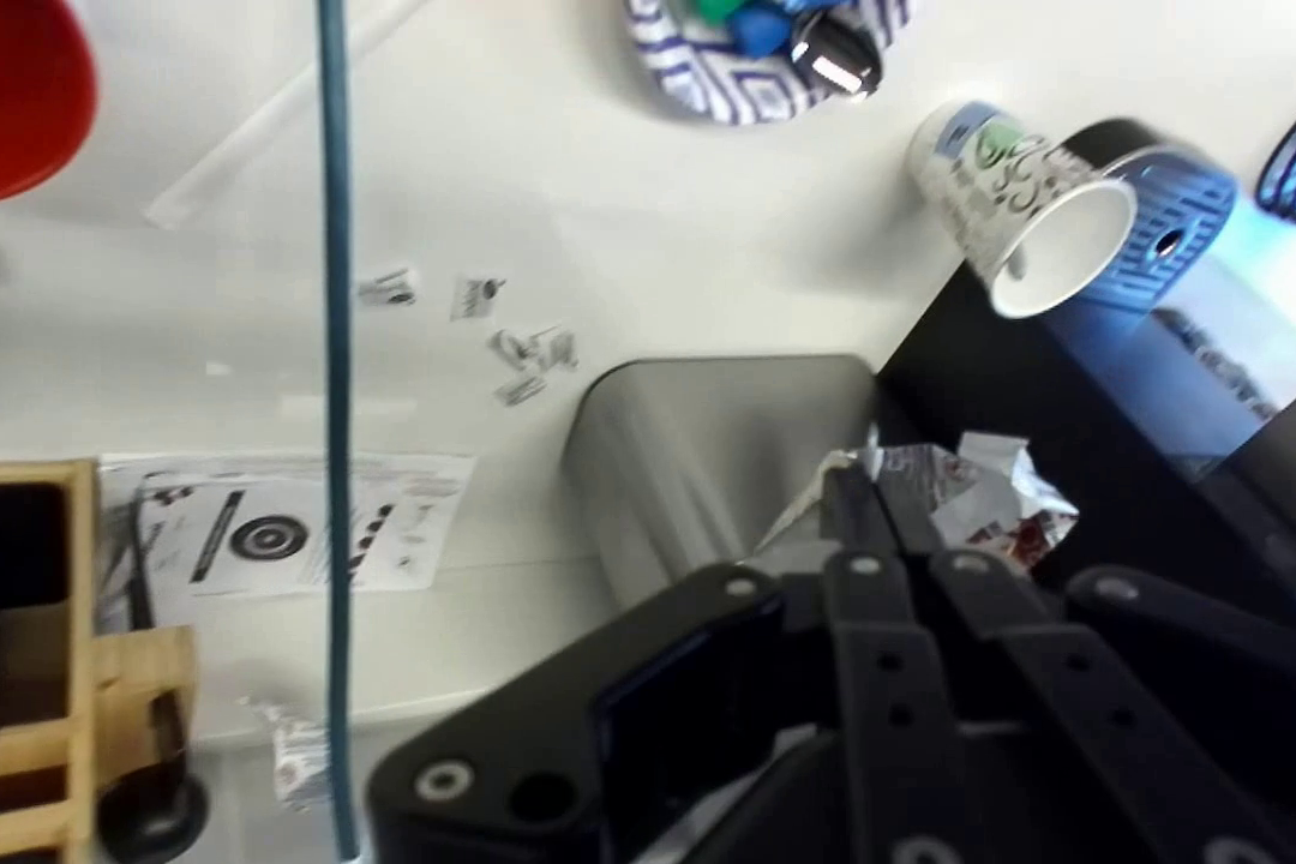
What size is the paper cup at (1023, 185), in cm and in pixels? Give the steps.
Actual size: about 12.5 cm
Endpoints: (973, 102), (1085, 285)
Size in pixels = sqrt((1085 - 973)^2 + (285 - 102)^2) = 215 px
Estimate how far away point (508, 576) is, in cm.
66.7
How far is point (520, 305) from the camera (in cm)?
48.4
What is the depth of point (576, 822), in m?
0.086
